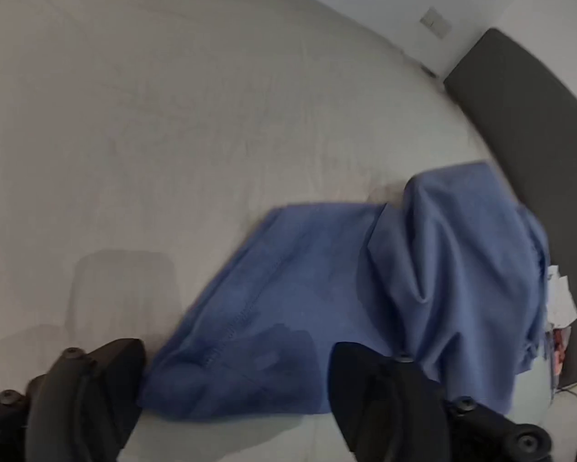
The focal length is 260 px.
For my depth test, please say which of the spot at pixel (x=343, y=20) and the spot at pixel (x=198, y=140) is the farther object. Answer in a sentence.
The spot at pixel (x=343, y=20) is more distant.
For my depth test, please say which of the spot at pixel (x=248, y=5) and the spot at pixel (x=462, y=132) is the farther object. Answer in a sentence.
The spot at pixel (x=462, y=132) is more distant.
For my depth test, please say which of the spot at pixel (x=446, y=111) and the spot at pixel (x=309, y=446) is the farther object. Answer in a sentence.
The spot at pixel (x=446, y=111) is more distant.
